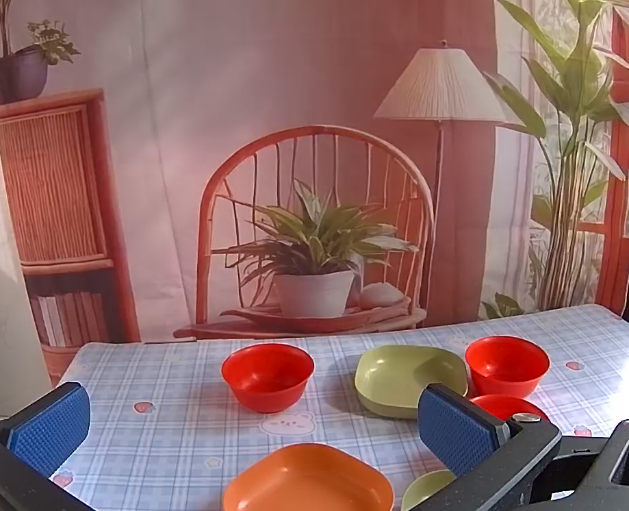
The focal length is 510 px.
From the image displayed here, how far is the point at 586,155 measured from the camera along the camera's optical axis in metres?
0.893

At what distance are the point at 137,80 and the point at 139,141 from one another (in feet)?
0.326

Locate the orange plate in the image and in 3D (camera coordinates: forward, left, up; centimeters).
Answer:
(306,488), at (49.5, 0.3, -24.1)

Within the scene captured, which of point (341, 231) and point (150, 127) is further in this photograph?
point (341, 231)

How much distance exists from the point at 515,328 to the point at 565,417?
24.9 cm

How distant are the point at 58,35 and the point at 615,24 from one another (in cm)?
101.9

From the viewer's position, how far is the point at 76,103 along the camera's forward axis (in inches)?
28.77

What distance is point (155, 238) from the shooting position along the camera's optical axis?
0.833 meters

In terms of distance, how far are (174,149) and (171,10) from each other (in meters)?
0.226

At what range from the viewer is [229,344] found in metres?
0.795

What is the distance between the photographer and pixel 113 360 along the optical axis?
736mm

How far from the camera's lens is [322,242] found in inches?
34.50

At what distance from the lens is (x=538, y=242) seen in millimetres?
944

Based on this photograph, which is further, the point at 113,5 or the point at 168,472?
the point at 113,5

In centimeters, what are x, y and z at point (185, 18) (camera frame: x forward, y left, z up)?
(71.7, 19.2, 37.0)

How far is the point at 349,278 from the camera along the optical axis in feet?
2.977

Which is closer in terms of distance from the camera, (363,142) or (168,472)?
(168,472)

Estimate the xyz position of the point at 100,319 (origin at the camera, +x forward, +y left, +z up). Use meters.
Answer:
(0.860, 0.382, -0.115)
